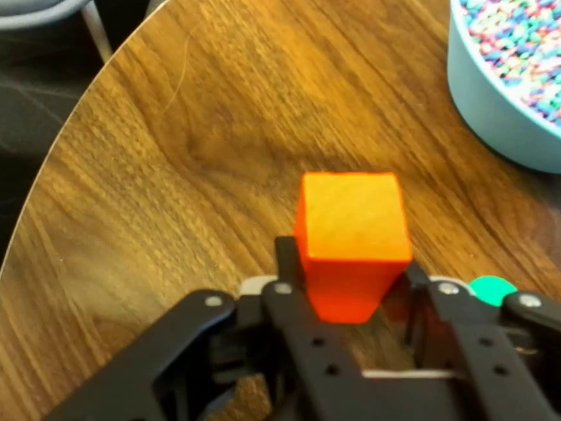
the surface at [20, 264] vs the surface at [543, 35] nearer camera: surface at [20, 264]
real distance the surface at [543, 35] to the surface at [108, 45] (m): 1.320
the surface at [338, 88]/the surface at [145, 160] closer to camera: surface at [145, 160]
closer to viewer the surface at [134, 8] vs the surface at [171, 11]: surface at [171, 11]
measured distance the surface at [145, 160] to the surface at [134, 8] (m): 1.497
the surface at [108, 45] depth from viewpoint (m): 1.378
spatial distance the surface at [20, 264] to the surface at [338, 88] (m): 0.214
